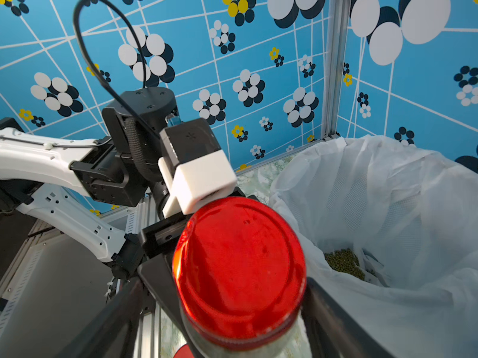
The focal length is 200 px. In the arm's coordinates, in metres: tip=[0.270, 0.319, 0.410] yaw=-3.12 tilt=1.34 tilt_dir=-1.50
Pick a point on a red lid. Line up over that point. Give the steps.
Red lid: pixel (241, 272)
Spot straight below the gripper: (217, 289)
Error right in the image: about 0.014 m
Error up in the image: about -0.003 m
Image right, in the arm's axes = (cos(yaw), sin(yaw)) = (cos(-3.12), sin(-3.12)) = (-1.000, -0.022)
Image up, in the arm's axes = (-sin(yaw), cos(yaw)) = (0.022, -1.000)
Move = error right * image right + error up * image up = 0.014 * (-1.000, -0.022) + (-0.003) * (0.022, -1.000) = (-0.014, 0.003) m
Goal = tip + move = (0.270, 0.319) + (-0.014, 0.003) = (0.256, 0.322) m
Distance to move = sqrt((-0.014)^2 + 0.003^2) = 0.014 m
Lined up before the move (within 0.02 m)? 0.014 < 0.02, so yes
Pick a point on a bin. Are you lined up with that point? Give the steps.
Bin: pixel (383, 202)
Spot straight below the gripper: (217, 289)
Error right in the image: about 0.247 m
Error up in the image: about 0.198 m
Image right, in the arm's axes = (cos(yaw), sin(yaw)) = (cos(-3.12), sin(-3.12)) = (-1.000, -0.022)
Image up, in the arm's axes = (-sin(yaw), cos(yaw)) = (0.022, -1.000)
Move = error right * image right + error up * image up = 0.247 * (-1.000, -0.022) + 0.198 * (0.022, -1.000) = (-0.243, -0.203) m
Goal = tip + move = (0.270, 0.319) + (-0.243, -0.203) = (0.027, 0.116) m
Distance to move = sqrt((-0.243)^2 + (-0.203)^2) = 0.317 m
Lined up (within 0.02 m)? 0.317 >= 0.02, so no
